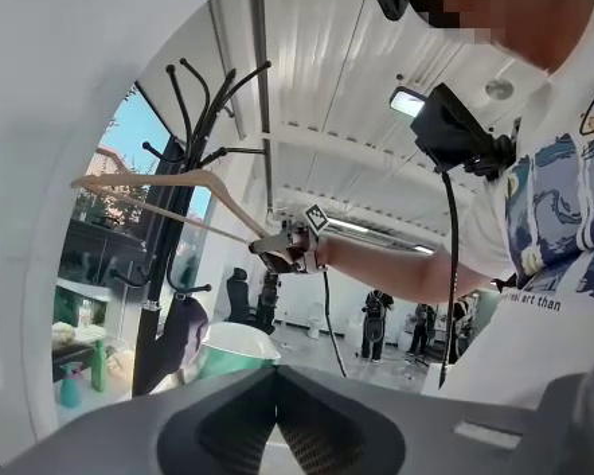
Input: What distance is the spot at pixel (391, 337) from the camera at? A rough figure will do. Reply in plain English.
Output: That's 3808mm.
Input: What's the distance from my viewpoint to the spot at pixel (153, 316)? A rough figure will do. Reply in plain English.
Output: 379mm, roughly.
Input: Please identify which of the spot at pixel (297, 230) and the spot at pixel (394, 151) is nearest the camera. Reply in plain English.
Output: The spot at pixel (297, 230) is closer to the camera.
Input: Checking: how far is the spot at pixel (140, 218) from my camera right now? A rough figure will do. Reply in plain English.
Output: Maybe 998mm.
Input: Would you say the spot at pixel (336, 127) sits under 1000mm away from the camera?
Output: No.
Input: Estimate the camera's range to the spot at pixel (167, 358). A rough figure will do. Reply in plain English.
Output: Somewhere near 379mm.
